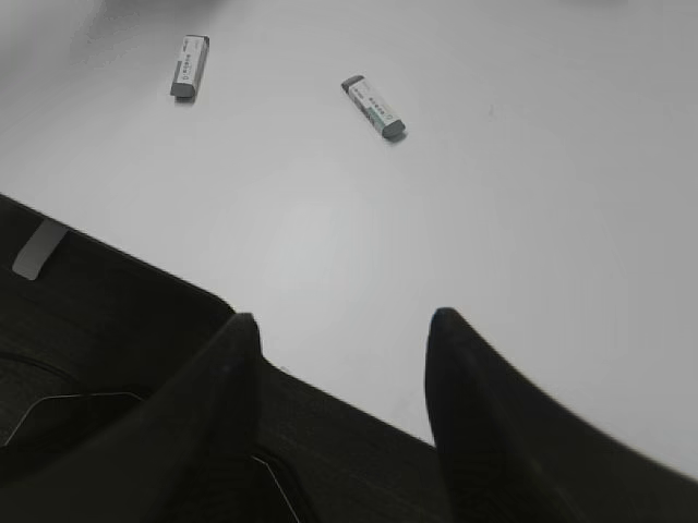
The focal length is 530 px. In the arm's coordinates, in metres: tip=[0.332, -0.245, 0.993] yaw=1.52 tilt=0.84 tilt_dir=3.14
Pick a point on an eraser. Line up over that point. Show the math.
Eraser: pixel (366, 98)
Going straight down, the gripper lands at: (363, 459)
Offset right in the picture ≈ 0.011 m
Offset up in the picture ≈ 0.226 m
Picture right, in the arm's axes = (cos(yaw), sin(yaw)) = (cos(1.52), sin(1.52)) = (0.051, 0.999)
Picture up, in the arm's axes = (-sin(yaw), cos(yaw)) = (-0.999, 0.051)
Move = offset right × picture right + offset up × picture up = 0.011 × (0.051, 0.999) + 0.226 × (-0.999, 0.051) = (-0.225, 0.023) m
Target = tip + move = (0.332, -0.245) + (-0.225, 0.023) = (0.107, -0.222) m
Distance to move = √((-0.225)² + 0.023²) = 0.226 m
Lined up before moving (within 0.02 m)? 0.226 ≥ 0.02, so no
